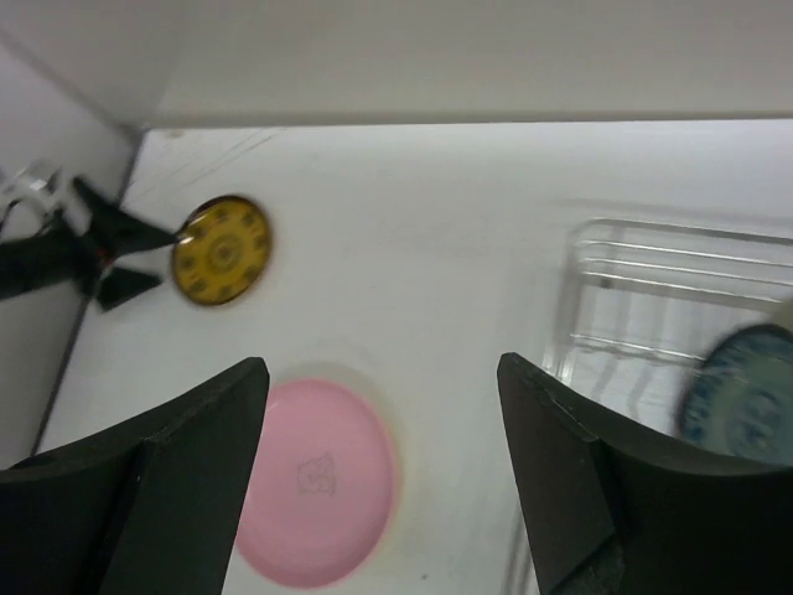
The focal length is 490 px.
Identify the direction, left or right, in which the yellow plate near x=221, y=253 must move to be horizontally centred in the picture.
Options: left | right
right
if the fingers only open to 20 cm, is the yellow plate near x=221, y=253 too wide for them?
Options: Yes | No
No
To drag the pink plate near x=320, y=496 across to the yellow plate near x=221, y=253, does it go up or down in the image?
Options: down | up
up
